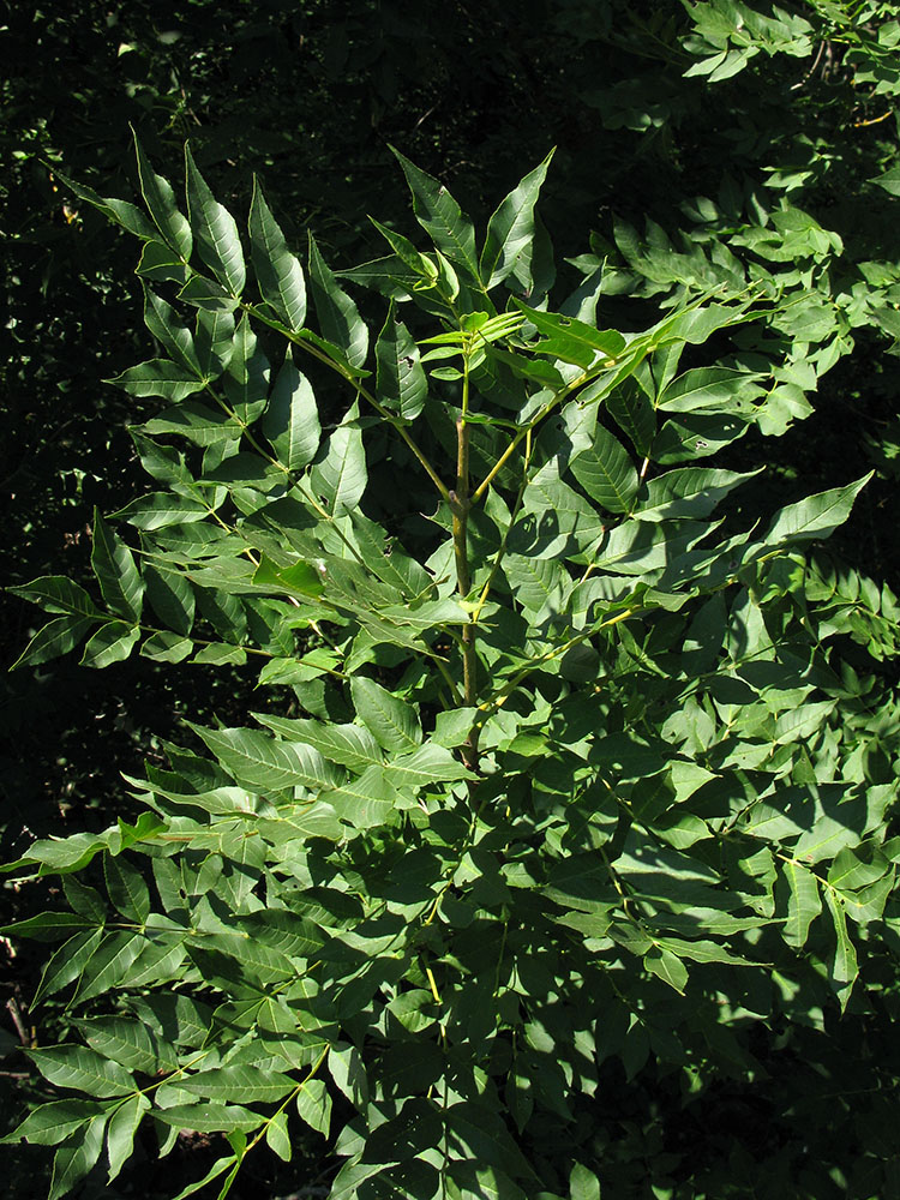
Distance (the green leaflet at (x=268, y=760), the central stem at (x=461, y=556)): 0.175 m
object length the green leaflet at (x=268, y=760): 0.093 m
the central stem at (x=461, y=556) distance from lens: 0.954 m
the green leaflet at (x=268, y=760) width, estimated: 0.032 m
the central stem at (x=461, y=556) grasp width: 0.007 m
